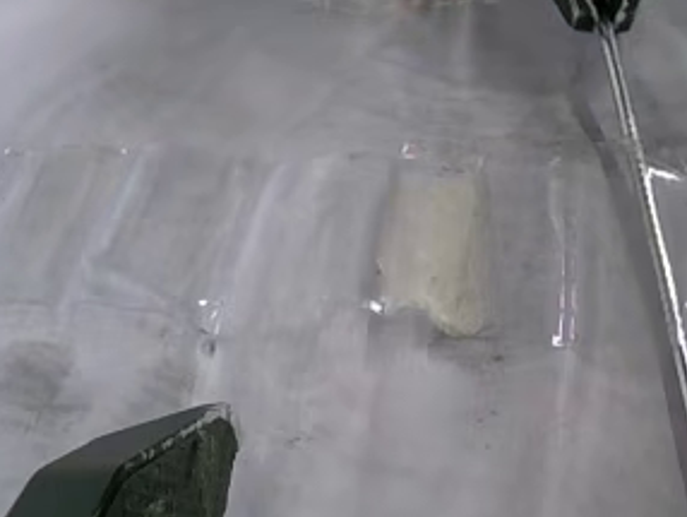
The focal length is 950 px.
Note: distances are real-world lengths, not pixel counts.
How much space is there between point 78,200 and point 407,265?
53mm

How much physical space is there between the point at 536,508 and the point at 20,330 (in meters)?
0.071

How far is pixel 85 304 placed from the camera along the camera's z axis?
0.421 feet

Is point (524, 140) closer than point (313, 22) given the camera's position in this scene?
Yes

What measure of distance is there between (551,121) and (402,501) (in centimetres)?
6.7

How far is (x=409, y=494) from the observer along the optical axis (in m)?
0.098

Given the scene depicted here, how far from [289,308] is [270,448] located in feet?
0.070

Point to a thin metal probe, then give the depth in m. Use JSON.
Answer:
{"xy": [680, 340], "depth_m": 0.107}

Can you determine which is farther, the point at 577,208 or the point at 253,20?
the point at 253,20

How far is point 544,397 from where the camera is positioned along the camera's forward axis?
104 mm

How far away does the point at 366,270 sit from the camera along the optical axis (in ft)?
0.407

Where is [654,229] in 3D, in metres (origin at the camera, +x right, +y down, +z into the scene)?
(0.041, -0.004, 0.120)

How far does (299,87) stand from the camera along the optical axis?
0.159m

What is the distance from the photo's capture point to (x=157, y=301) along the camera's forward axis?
0.127 m

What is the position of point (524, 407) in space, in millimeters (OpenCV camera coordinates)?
(20, 17, 104)

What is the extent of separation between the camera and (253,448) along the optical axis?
4.19 inches

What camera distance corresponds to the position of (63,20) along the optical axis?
18.2 centimetres
